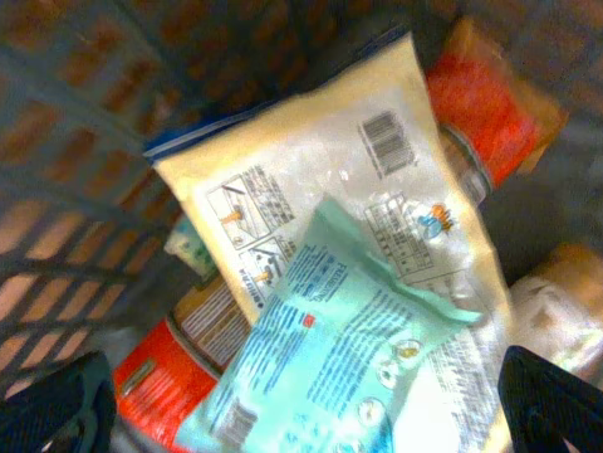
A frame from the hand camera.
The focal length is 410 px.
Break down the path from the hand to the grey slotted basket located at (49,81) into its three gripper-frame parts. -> The end effector reaches the grey slotted basket with its fingertips after moving 8.6 cm to the left, 5.7 cm up and 7.2 cm forward.
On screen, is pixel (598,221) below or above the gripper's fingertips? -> Pixel (598,221) appears above the gripper's fingertips in the photo.
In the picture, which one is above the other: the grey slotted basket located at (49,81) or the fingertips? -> In the picture, the grey slotted basket located at (49,81) is above the fingertips.
